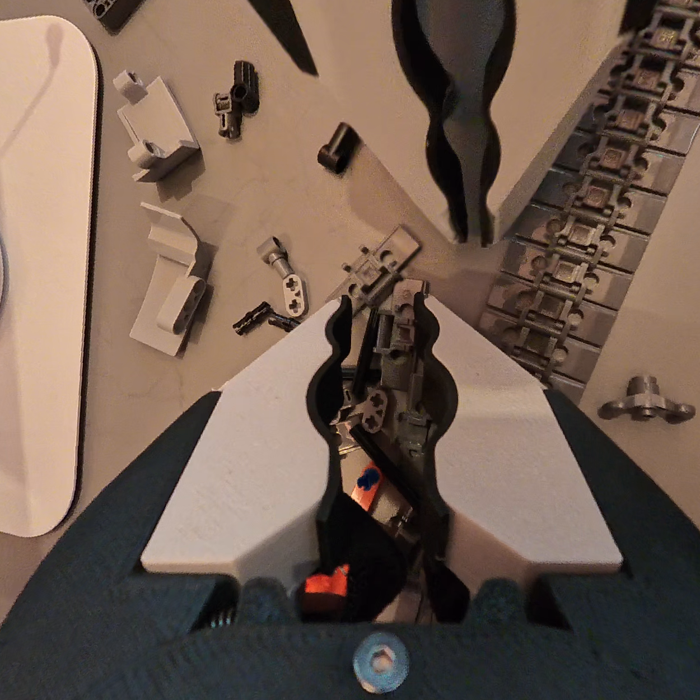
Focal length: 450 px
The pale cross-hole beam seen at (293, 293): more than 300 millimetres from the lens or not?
Nope
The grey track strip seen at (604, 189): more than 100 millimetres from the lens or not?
Yep
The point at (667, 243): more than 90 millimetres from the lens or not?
Yep
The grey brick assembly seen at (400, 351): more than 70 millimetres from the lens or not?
Yep
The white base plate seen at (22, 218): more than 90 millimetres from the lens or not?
Yep
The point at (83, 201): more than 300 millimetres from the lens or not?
Nope
